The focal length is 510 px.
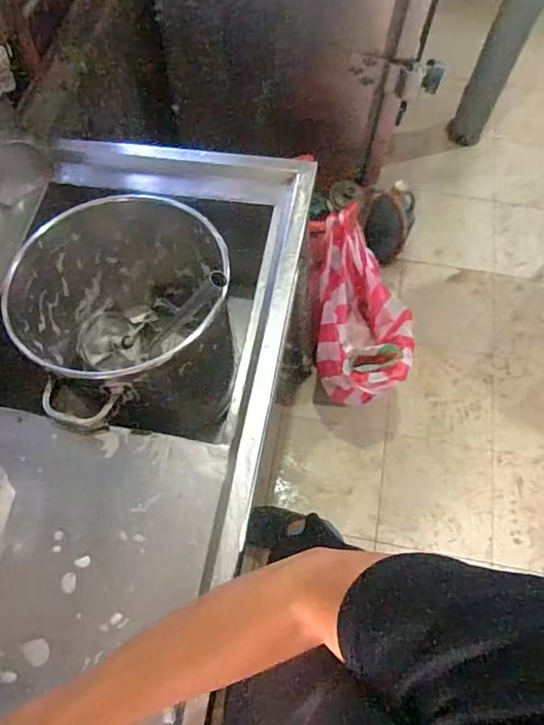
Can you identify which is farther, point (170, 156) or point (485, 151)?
point (485, 151)

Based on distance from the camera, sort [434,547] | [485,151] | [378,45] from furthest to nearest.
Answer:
[485,151]
[434,547]
[378,45]

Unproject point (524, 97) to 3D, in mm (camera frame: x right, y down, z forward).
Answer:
(896, -940, 1835)

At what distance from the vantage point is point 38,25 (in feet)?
2.974

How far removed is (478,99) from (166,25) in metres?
1.198

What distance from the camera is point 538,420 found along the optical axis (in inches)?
56.84

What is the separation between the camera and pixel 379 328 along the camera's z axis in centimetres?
121.4

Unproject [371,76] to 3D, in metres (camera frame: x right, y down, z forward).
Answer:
(0.188, -0.539, 0.972)

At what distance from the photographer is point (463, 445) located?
4.619 ft

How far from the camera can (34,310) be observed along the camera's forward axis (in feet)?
2.456

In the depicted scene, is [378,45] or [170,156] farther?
[378,45]

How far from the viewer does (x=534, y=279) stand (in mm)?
1607

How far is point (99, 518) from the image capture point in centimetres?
61.9

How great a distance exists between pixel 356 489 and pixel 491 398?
479mm

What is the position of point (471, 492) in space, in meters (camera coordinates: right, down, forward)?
(0.524, 0.342, 1.358)

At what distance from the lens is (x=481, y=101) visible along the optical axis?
5.655 feet

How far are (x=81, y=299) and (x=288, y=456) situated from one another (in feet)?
2.461

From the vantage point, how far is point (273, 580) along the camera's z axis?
13.53 inches

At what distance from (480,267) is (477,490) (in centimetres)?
70.5

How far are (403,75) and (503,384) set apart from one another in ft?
2.969

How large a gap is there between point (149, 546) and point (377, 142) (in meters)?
0.924

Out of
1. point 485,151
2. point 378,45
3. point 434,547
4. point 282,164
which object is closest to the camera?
point 282,164

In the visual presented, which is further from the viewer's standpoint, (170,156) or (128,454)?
(170,156)
